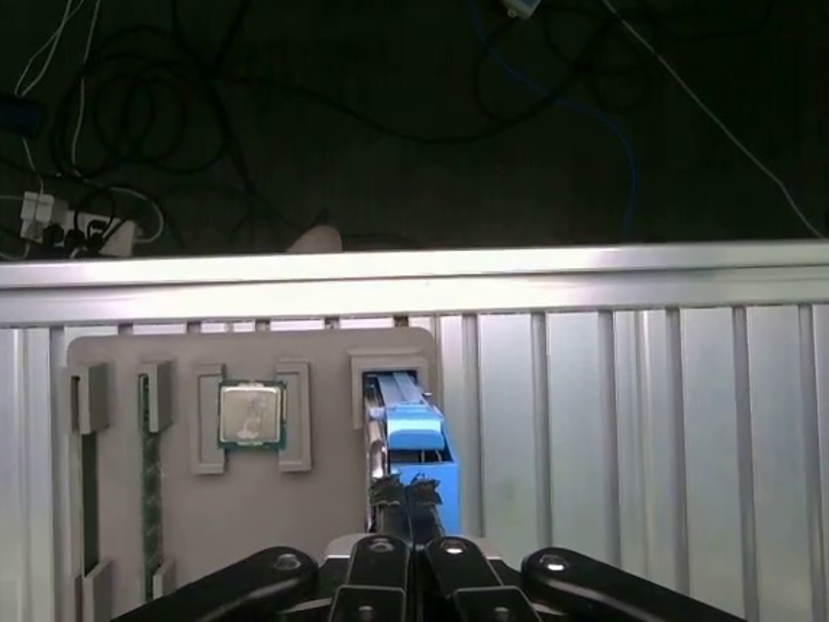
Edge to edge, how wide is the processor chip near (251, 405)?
3.4cm
